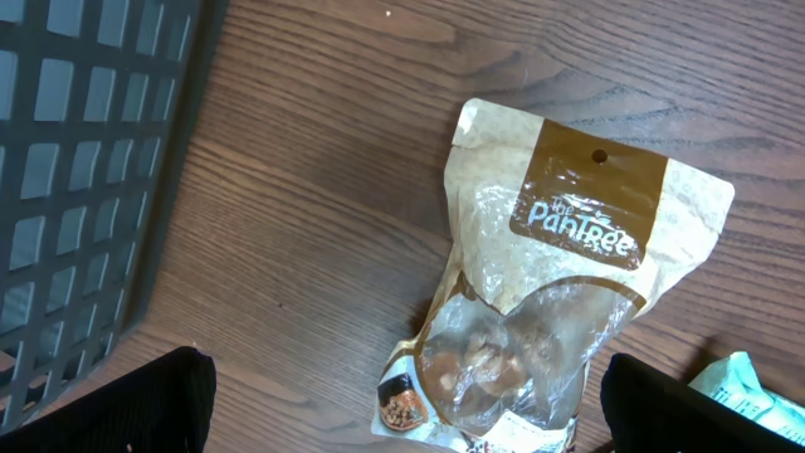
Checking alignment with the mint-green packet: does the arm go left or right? Looks like right.
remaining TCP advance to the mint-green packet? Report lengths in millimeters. 94 mm or so.
